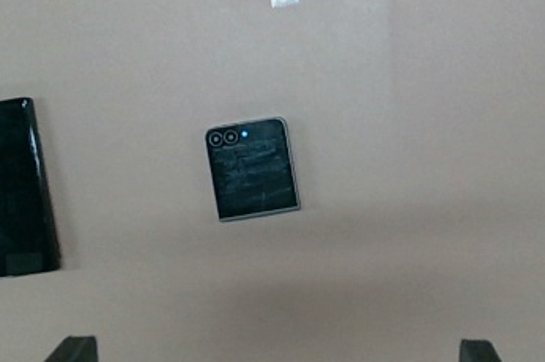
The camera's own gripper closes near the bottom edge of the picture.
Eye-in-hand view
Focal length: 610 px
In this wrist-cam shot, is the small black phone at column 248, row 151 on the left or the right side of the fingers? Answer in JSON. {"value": "left"}
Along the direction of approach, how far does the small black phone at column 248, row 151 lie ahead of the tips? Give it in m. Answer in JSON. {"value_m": 0.380}
